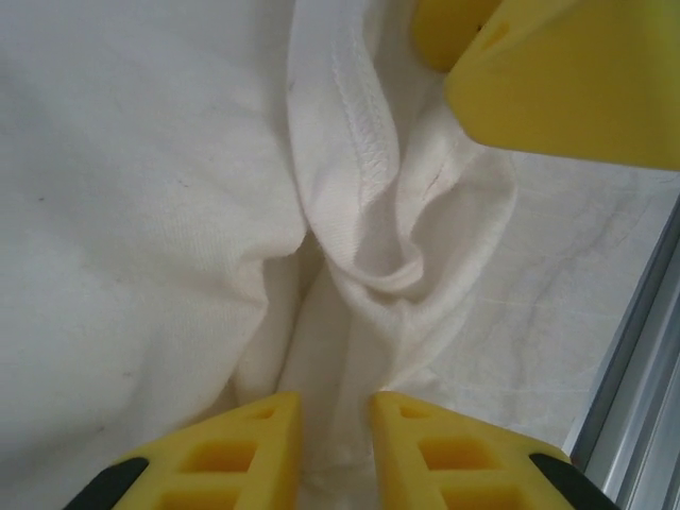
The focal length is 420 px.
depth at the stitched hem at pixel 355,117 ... 0.086 meters.
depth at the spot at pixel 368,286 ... 0.088 meters.
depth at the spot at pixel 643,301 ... 0.210 meters.
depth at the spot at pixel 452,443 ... 0.071 meters.
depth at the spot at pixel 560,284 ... 0.184 meters.
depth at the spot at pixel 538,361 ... 0.171 meters.
